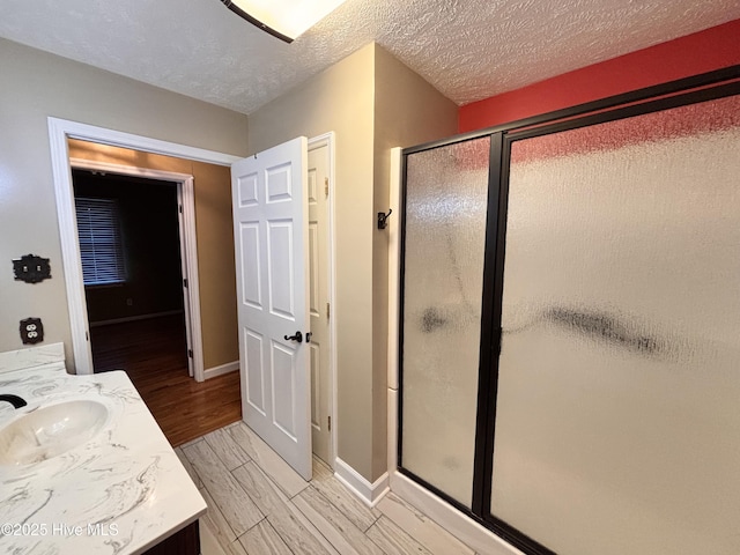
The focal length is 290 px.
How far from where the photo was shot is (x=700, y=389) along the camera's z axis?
2.89 ft

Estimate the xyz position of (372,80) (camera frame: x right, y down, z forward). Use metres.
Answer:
(0.01, -0.92, 1.36)

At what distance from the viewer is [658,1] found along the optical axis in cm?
109

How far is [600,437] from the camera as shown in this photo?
1.06m

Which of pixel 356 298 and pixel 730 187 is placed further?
pixel 356 298

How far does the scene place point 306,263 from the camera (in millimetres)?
1551

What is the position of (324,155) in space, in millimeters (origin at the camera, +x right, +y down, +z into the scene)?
(-255, -680, 1628)

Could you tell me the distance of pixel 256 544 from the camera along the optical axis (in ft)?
4.51

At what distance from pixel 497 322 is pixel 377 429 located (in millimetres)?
893

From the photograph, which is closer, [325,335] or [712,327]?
[712,327]

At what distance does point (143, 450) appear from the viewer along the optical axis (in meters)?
0.89

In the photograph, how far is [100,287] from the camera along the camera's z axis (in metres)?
4.75

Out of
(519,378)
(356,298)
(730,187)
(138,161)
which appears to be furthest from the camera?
(138,161)

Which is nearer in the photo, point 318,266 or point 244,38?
point 244,38

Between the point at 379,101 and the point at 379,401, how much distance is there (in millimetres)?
1538

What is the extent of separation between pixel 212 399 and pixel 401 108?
2.77m

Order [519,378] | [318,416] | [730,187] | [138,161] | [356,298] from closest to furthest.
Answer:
1. [730,187]
2. [519,378]
3. [356,298]
4. [318,416]
5. [138,161]

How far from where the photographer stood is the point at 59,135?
1433 mm

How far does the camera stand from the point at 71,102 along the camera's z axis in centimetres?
147

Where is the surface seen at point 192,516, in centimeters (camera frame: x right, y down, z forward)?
(-42, 57, 69)

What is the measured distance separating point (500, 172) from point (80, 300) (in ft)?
7.07

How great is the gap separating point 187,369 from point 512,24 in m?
3.86

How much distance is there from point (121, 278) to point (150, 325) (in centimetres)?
97
